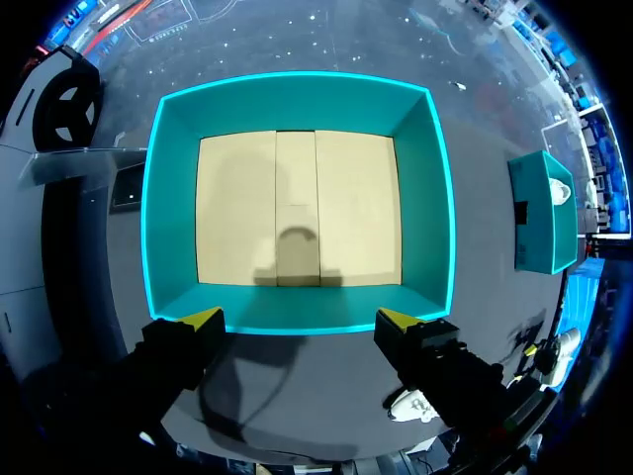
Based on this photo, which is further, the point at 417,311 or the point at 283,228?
the point at 283,228

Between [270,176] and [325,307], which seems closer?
[325,307]

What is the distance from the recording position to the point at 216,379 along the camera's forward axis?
337mm

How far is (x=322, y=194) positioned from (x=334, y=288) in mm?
151

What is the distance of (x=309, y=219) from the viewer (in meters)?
0.332

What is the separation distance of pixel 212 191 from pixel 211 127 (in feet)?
0.369

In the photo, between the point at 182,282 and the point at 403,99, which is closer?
the point at 403,99

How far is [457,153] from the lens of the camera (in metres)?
0.343

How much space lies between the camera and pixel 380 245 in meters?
0.337

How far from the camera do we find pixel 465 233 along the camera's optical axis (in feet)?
1.140

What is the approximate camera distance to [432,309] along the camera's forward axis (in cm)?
21.7

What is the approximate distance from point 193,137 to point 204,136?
25 mm

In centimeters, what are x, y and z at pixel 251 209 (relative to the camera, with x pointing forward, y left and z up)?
(32.9, 9.3, 4.5)

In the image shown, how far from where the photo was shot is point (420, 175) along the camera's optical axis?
263mm

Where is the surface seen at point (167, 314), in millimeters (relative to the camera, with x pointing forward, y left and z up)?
(200, 172, -94)

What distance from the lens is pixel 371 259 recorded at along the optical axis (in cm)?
33.6

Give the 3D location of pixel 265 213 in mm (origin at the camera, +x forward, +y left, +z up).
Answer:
(330, 70, 38)

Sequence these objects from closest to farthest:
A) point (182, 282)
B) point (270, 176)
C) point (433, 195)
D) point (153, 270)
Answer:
1. point (153, 270)
2. point (433, 195)
3. point (182, 282)
4. point (270, 176)

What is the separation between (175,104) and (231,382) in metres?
0.509

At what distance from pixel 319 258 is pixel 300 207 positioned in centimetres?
8.8

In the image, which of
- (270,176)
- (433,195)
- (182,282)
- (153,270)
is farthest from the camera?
(270,176)

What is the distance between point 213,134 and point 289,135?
138 mm

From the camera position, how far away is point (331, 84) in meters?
0.212
